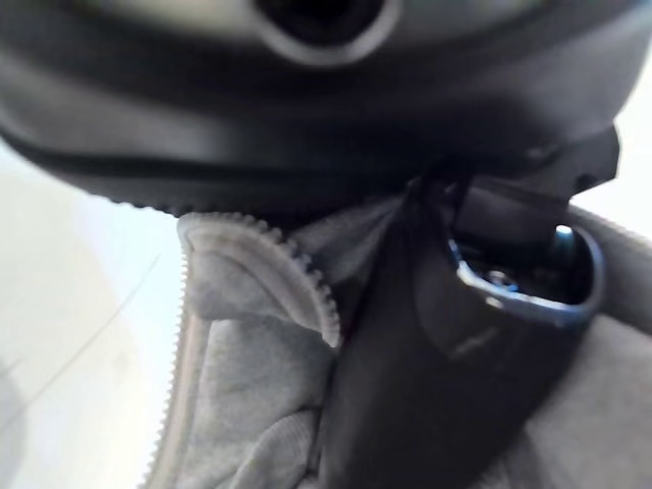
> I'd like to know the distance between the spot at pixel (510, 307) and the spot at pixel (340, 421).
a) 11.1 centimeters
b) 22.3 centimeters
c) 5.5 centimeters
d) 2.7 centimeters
c
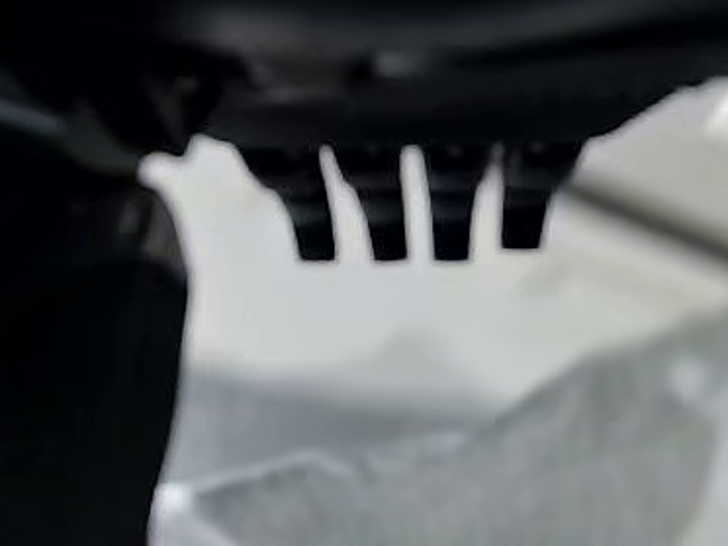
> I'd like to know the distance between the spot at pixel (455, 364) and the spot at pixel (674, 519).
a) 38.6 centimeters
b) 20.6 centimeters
a
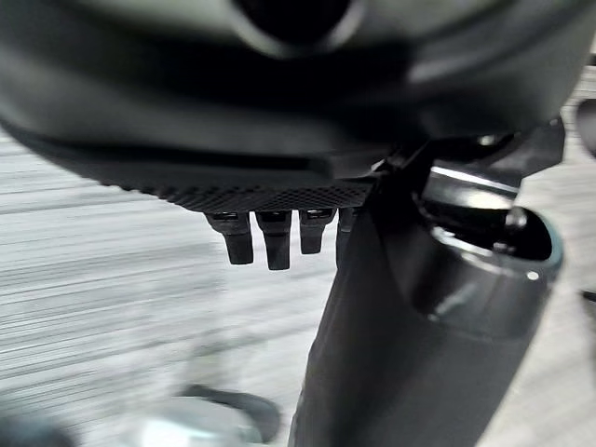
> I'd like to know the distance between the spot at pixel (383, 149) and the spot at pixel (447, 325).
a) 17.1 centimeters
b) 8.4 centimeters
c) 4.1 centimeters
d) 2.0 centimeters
c
